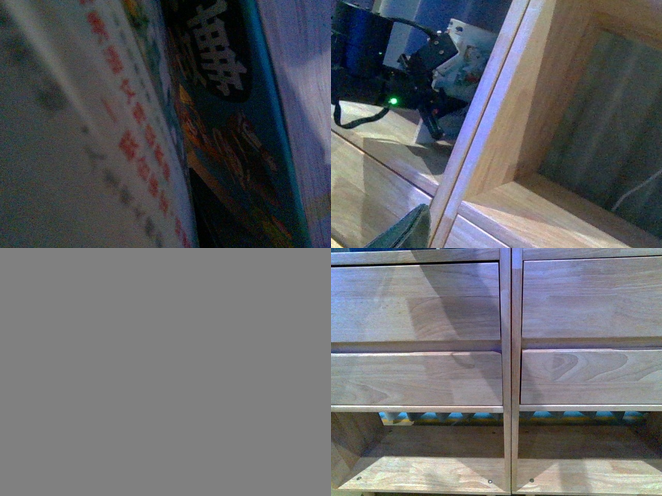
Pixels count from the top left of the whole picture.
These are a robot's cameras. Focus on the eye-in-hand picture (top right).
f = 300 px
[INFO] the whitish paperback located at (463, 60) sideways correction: 0.104 meters left
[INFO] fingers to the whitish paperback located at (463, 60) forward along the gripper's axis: 0.384 meters
